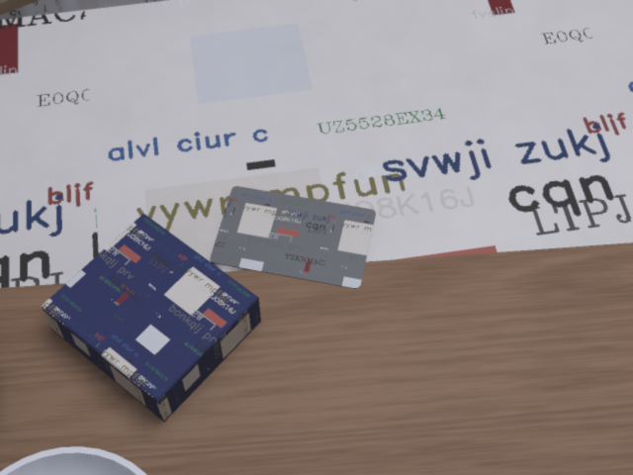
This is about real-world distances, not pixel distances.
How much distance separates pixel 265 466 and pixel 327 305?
97 mm

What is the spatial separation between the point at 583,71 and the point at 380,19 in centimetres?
13.6

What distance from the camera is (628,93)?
2.088ft

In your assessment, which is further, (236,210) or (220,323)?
(236,210)

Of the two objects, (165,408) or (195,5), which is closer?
(165,408)

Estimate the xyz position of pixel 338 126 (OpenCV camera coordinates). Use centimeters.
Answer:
(1.4, -6.9, 62.2)

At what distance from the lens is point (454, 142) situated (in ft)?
2.018

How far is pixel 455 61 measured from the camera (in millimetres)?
651

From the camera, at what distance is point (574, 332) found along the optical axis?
54.3 cm

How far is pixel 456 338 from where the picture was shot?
1.773 feet

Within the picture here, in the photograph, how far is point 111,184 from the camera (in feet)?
1.960

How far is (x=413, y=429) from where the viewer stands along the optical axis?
512mm

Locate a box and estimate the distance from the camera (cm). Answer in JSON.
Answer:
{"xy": [153, 315], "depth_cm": 51.6}

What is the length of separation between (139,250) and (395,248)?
0.143 metres

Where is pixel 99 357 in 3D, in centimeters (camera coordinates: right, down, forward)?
(-11.0, 6.1, 51.2)

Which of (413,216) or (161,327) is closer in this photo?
(161,327)

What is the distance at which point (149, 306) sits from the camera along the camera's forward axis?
0.519m

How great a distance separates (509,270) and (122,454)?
23.2cm
